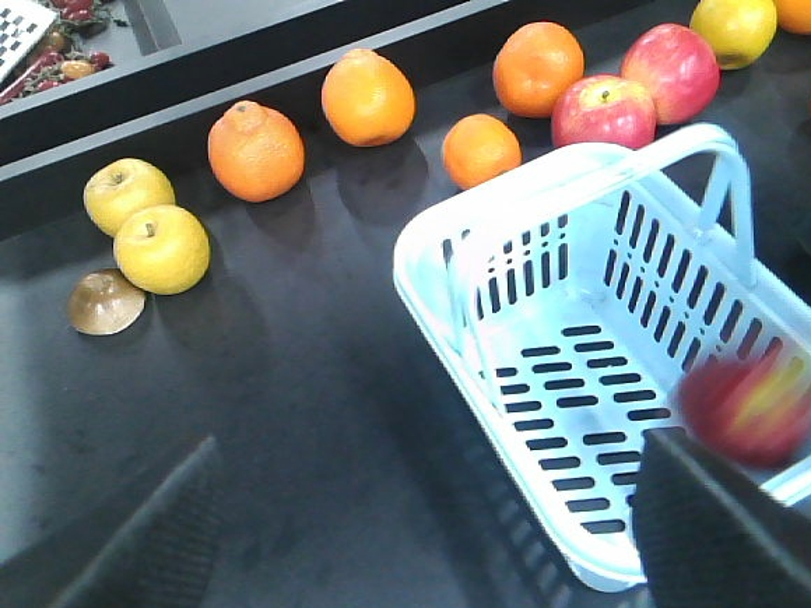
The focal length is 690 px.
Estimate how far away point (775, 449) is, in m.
0.400
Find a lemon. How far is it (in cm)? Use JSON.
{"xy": [737, 28], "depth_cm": 69.0}
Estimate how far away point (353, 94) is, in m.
0.687
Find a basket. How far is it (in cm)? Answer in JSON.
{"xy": [569, 283], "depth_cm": 60.0}
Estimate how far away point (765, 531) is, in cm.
8.6
